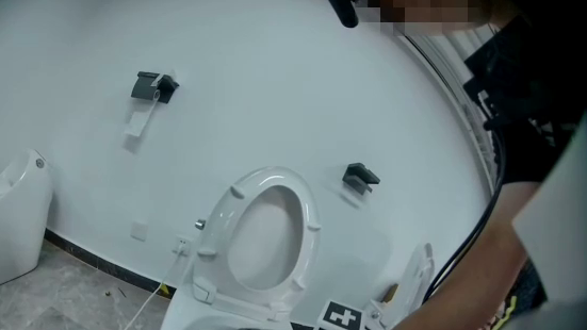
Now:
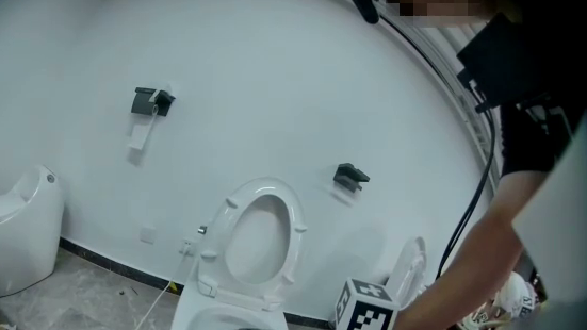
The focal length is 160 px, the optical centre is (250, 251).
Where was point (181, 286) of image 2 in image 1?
[173, 290]
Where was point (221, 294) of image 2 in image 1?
[219, 300]
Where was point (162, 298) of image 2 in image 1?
[151, 302]
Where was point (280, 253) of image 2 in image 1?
[290, 255]
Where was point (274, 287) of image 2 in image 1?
[282, 294]
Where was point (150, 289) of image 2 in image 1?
[139, 291]
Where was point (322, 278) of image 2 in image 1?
[326, 285]
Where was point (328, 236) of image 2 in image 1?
[335, 240]
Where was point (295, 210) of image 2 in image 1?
[309, 205]
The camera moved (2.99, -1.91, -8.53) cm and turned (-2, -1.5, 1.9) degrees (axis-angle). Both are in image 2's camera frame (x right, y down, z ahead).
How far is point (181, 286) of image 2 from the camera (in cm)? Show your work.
In image 1: (173, 290)
Lens distortion: too large to triangulate
Estimated depth: about 97.1 cm
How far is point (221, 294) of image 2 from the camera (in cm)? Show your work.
In image 1: (219, 300)
Lens distortion: small
Without the rotation = (219, 300) rotated by (2, 1.5, -1.9) degrees = (225, 295)
Shift in x = 225 - 221 = 4 px, too small to triangulate
Estimated depth: about 52.6 cm
